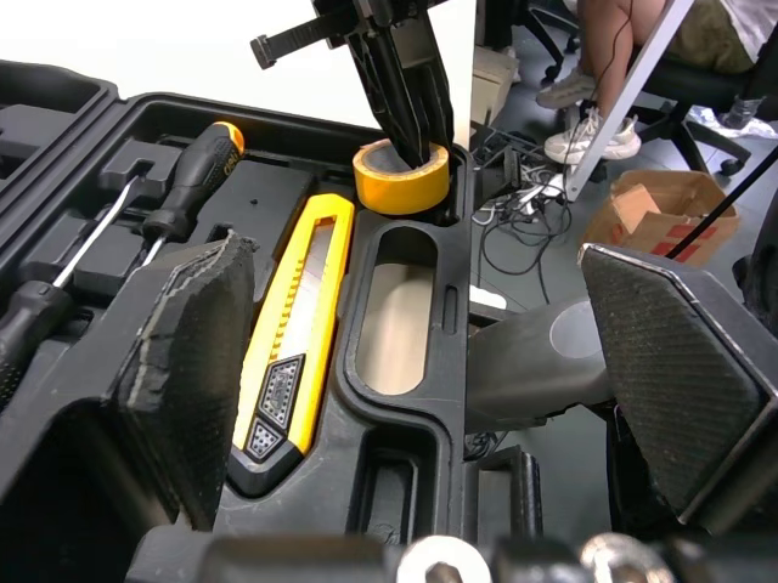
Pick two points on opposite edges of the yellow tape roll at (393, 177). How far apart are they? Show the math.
Physical size: about 4.2 cm
Endpoints: (356, 177), (447, 177)
Size in the image = 447 - 356 = 91 px
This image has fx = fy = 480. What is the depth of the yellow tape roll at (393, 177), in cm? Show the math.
Distance from the camera = focal length * physical size / size in the image = 480 * 4.2 / 91 = 22.2 cm
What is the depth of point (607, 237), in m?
1.15
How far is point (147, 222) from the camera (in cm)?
20.0
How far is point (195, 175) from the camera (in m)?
0.22
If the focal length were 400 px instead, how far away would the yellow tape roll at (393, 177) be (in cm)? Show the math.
Distance from the camera = focal length * physical size / size in the image = 400 * 4.2 / 91 = 18.5 cm
